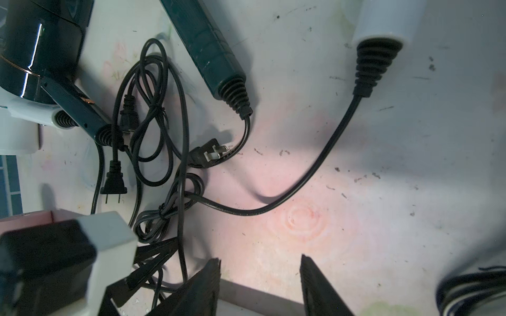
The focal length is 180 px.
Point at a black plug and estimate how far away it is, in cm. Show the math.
Position in the image: (129, 121)
Opposite edges: (129, 94), (129, 132)
Span in the image = 132 - 94 = 38 px
Real span ~ 4.5 cm
Distance = focal length * real span / span in the image = 180 * 4.5 / 38 = 21.3 cm
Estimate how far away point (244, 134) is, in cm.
16.5
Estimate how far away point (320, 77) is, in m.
0.141
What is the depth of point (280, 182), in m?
0.161
